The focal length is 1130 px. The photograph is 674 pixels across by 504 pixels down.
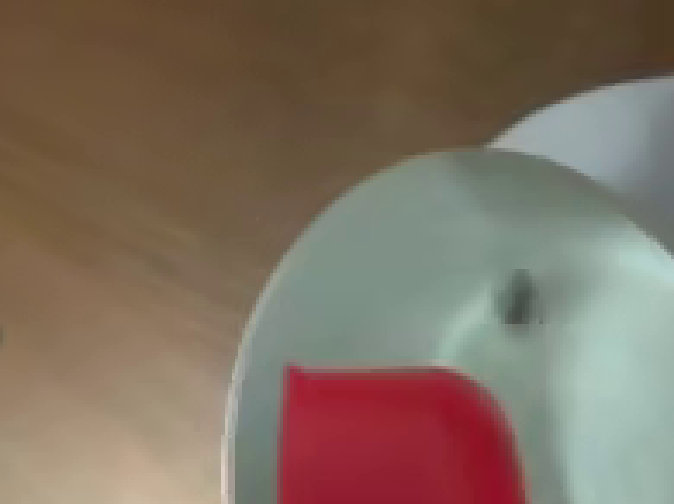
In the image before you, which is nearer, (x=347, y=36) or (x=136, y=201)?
(x=347, y=36)

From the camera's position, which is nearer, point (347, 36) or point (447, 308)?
point (447, 308)

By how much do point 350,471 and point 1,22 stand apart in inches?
15.69

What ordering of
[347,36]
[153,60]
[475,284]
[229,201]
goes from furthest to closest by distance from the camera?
[153,60], [229,201], [347,36], [475,284]

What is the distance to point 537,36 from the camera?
28.4cm

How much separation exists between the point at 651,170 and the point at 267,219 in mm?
162

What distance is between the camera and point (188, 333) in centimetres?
38.2

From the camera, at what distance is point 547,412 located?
0.226 m

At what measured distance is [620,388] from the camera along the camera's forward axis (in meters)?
0.214

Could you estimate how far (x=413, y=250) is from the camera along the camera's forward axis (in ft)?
0.731

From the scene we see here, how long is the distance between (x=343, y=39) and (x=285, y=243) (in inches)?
2.47

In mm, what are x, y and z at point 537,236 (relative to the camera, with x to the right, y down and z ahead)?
(38, -3, 219)

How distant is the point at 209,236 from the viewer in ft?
1.234

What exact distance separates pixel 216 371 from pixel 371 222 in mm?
172

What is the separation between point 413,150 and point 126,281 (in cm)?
14.4

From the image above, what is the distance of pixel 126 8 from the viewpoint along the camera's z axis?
1.364ft

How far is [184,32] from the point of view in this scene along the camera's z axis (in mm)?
389

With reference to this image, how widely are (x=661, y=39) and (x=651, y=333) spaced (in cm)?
8.1

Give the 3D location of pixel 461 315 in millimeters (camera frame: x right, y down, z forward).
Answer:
(26, 14, 238)

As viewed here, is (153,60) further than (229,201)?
Yes

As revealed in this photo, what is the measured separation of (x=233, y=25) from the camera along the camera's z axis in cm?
37.0

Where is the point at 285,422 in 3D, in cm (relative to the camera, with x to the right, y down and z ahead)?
(-0.6, 2.1, 13.7)

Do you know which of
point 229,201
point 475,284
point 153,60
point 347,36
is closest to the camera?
point 475,284
